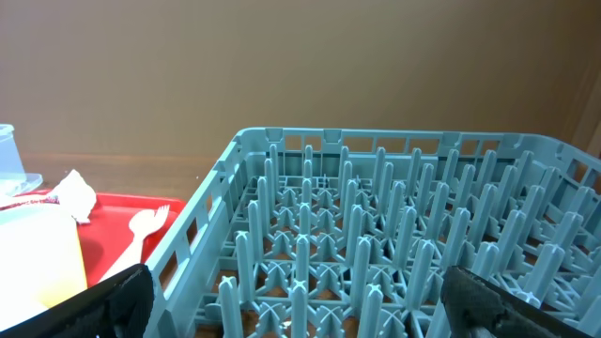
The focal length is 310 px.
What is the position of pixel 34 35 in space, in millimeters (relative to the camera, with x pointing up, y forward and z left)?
(241, 549, 478)

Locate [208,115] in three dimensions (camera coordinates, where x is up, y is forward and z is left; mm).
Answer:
(103, 601, 177)

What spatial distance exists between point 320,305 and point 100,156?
57.6 cm

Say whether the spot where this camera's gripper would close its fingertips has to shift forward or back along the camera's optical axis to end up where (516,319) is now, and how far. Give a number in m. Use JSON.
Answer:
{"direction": "back", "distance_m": 0.031}

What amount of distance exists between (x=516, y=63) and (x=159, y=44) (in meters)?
0.644

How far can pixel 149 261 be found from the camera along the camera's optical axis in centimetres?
21.9

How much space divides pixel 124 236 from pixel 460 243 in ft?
1.337

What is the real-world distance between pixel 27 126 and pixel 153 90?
29.0cm

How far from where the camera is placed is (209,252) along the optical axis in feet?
1.037

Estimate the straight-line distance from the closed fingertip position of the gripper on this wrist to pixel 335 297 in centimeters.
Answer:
24.1

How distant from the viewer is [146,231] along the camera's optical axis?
39.5cm

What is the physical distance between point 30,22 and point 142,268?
0.688 metres

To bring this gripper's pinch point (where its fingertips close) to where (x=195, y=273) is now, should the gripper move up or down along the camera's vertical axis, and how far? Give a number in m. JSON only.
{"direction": "down", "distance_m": 0.062}

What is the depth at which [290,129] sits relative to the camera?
491mm

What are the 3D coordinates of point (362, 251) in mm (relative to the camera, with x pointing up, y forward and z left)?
(-76, 279, -60)

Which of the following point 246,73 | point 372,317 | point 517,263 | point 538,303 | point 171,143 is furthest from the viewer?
point 171,143

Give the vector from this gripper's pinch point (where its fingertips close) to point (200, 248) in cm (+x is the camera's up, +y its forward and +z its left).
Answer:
(-4.2, 19.8, 9.3)

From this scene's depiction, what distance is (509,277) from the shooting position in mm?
325

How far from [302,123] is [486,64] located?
0.349 metres

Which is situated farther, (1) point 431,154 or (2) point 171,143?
(2) point 171,143

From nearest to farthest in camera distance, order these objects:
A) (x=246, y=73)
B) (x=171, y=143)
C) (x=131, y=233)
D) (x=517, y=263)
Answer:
(x=517, y=263) < (x=131, y=233) < (x=246, y=73) < (x=171, y=143)

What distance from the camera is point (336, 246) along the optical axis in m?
0.367

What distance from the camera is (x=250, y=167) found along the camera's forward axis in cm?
49.9

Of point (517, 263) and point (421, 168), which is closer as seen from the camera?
point (517, 263)

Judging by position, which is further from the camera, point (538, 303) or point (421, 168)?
point (421, 168)

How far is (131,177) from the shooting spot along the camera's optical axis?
0.550 meters

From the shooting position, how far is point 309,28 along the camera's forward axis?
0.529m
